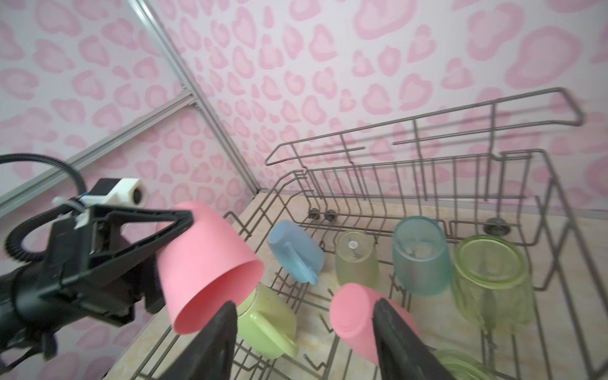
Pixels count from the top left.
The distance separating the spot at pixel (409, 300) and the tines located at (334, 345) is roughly 14cm.
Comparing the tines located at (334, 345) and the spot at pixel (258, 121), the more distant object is the spot at pixel (258, 121).
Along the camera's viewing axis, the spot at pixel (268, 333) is 31cm out.
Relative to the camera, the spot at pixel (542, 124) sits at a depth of 32cm.
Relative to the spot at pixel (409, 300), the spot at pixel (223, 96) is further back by 31cm.
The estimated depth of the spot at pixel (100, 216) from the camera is 19cm.
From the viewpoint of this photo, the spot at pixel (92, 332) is 55cm away.
